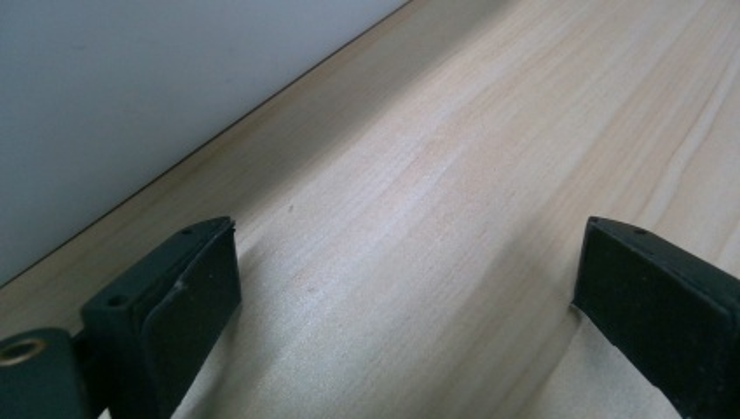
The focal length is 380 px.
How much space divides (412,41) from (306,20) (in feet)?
0.16

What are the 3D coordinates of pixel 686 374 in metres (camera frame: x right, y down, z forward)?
(0.053, 0.028, 0.063)

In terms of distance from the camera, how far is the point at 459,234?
0.355 ft

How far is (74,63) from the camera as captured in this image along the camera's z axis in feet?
0.23

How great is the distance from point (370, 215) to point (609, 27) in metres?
0.13

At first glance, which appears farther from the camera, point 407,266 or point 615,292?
point 407,266

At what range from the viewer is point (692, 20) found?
0.500 feet

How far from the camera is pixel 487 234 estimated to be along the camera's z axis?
10.9 cm

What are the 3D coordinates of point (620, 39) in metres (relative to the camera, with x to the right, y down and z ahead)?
(0.097, -0.066, 0.146)

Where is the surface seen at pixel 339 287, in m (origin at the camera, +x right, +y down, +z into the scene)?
(-0.008, 0.020, 0.100)

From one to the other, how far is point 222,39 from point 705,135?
6.10 inches

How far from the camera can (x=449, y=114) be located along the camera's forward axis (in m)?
0.13

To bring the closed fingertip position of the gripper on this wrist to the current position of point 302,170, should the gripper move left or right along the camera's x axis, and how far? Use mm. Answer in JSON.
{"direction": "left", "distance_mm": 30}

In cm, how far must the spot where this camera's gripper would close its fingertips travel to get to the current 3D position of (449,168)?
2.5

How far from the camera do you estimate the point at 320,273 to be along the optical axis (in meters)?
0.10

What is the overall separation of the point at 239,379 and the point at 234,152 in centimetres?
6.5

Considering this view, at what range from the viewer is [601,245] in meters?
0.08

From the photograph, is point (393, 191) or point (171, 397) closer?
point (171, 397)

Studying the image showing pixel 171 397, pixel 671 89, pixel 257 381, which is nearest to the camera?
pixel 171 397

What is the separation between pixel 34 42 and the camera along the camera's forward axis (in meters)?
0.06

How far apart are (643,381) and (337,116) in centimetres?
11.1

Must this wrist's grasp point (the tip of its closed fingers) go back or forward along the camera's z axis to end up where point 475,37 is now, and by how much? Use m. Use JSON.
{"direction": "forward", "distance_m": 0.029}

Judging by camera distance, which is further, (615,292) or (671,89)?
(671,89)

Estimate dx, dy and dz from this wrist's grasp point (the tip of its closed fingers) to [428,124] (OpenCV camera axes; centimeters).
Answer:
(0.9, -3.5, 1.1)

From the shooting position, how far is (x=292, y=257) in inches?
4.07

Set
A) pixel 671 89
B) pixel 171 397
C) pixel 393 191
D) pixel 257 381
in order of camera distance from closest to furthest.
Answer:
1. pixel 171 397
2. pixel 257 381
3. pixel 393 191
4. pixel 671 89

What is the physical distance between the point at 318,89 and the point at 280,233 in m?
0.05
